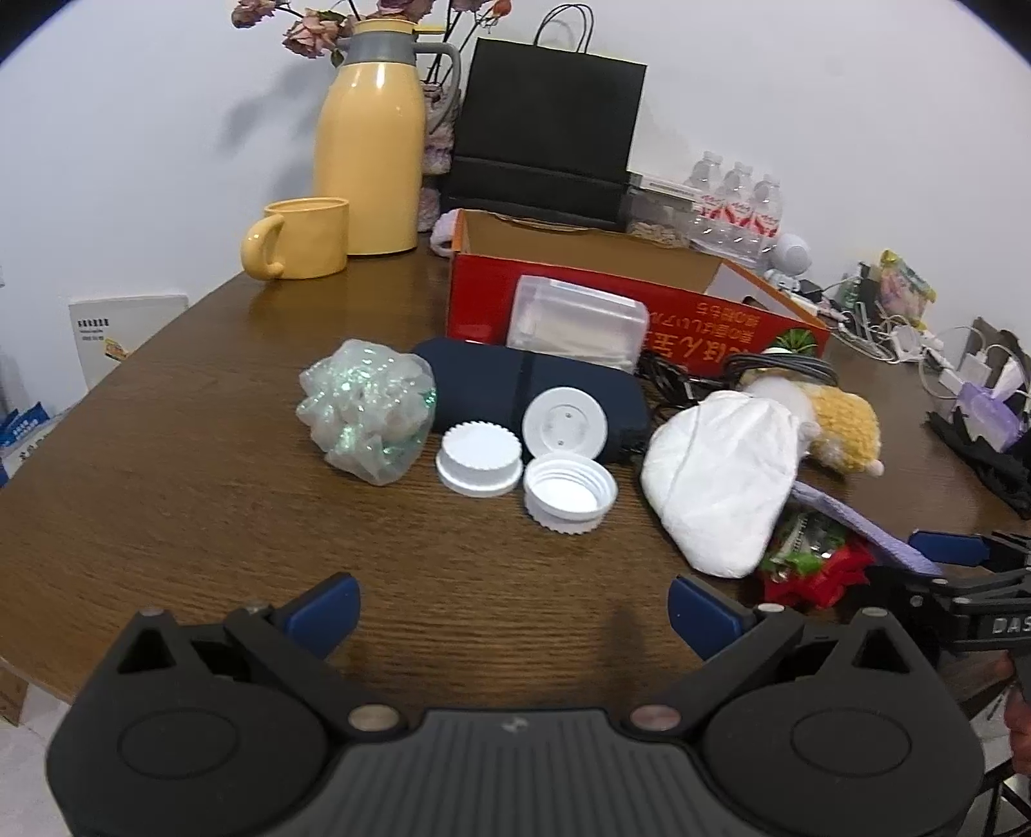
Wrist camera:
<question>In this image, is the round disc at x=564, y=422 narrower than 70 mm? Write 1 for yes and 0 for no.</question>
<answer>1</answer>
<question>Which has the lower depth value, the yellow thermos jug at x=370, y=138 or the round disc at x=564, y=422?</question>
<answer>round disc</answer>
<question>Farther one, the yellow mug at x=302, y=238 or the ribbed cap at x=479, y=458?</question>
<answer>yellow mug</answer>
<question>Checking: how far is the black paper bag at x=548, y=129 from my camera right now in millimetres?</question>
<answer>556</answer>
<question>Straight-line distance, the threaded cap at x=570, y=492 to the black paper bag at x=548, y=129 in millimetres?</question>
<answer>600</answer>
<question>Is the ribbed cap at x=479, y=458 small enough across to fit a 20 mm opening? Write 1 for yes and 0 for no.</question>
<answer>0</answer>
